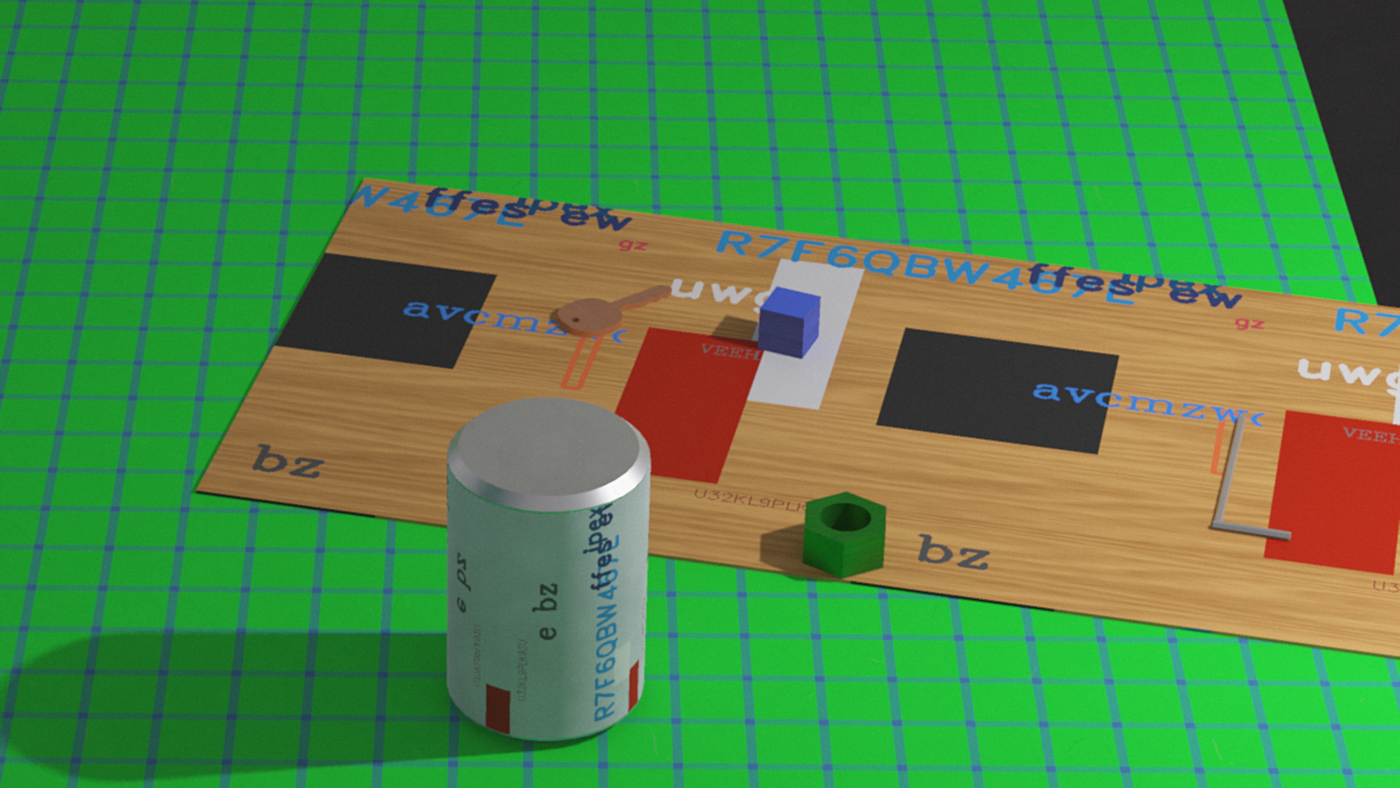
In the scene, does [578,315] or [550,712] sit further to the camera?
[578,315]

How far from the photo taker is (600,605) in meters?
1.562

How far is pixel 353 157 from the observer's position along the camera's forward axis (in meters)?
1.963

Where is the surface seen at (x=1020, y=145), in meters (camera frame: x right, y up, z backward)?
(0.149, 0.115, -1.993)

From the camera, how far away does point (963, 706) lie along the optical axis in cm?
162.0

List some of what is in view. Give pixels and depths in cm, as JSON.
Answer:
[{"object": "hex key", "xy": [1226, 491], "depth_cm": 174.2}]

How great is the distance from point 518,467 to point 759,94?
515 millimetres

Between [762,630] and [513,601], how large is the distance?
13.8cm

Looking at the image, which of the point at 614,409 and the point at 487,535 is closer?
the point at 487,535

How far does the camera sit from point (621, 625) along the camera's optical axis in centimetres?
157.5

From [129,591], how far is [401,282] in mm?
254

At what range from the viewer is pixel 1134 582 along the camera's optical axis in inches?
66.57

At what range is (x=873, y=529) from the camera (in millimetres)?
1686

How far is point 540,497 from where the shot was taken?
1.534 m

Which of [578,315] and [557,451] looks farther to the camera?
[578,315]

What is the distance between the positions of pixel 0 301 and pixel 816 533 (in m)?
0.394

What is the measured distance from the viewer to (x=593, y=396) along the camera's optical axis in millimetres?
1794

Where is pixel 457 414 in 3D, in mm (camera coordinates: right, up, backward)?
(-100, -8, -1779)
